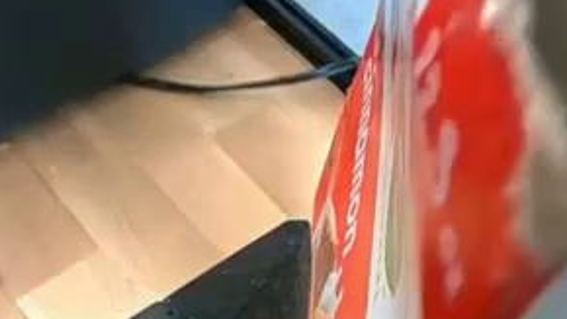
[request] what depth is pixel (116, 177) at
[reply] 0.398 metres
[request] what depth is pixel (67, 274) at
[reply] 0.359 metres
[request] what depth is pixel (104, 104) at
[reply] 0.431 metres
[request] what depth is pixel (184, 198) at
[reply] 0.393 metres
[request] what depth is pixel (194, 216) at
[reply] 0.386 metres
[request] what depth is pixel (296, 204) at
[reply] 0.396 metres
